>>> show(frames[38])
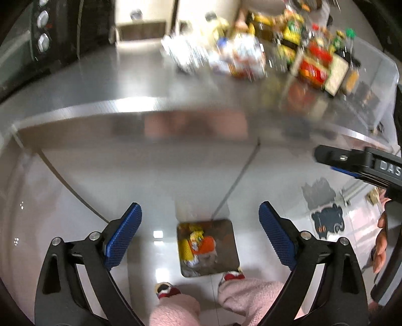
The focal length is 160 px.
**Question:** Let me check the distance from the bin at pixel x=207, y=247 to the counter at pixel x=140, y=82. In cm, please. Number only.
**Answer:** 59.8

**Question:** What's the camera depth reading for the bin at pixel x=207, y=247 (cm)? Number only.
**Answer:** 54.9

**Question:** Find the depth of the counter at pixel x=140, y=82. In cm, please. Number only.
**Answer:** 13.8

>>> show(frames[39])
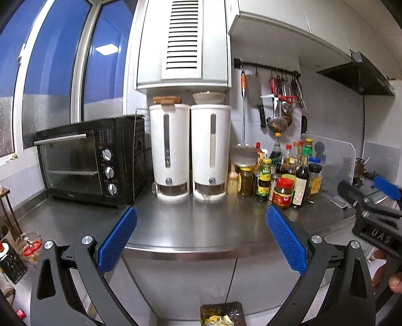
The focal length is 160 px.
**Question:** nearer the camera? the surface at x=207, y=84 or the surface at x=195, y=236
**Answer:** surface at x=195, y=236

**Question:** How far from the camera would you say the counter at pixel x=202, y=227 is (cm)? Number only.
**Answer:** 47.9

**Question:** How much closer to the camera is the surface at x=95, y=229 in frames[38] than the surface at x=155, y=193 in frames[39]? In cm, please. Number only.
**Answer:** 36.6

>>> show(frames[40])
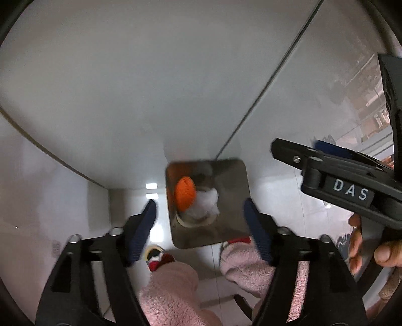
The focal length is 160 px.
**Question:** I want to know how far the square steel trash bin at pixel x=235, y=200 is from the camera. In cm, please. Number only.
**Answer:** 35.0

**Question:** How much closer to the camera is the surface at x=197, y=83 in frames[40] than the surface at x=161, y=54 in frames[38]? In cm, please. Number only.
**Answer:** 8.6

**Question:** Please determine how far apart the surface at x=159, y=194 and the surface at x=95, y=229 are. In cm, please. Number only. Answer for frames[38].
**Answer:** 27.1

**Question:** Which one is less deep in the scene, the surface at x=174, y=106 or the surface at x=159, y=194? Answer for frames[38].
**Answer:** surface at x=174, y=106

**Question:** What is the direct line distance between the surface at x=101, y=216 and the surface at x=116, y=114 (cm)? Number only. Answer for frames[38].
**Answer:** 42.9

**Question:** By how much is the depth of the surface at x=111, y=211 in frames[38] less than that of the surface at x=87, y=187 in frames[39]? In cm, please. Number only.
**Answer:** 16.0

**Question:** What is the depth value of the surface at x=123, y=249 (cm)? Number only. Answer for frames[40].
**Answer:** 6.5

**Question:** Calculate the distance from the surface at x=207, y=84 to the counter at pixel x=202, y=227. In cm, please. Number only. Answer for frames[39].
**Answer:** 56.4

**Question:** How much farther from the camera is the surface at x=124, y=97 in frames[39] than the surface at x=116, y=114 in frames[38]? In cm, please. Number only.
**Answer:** 69.4

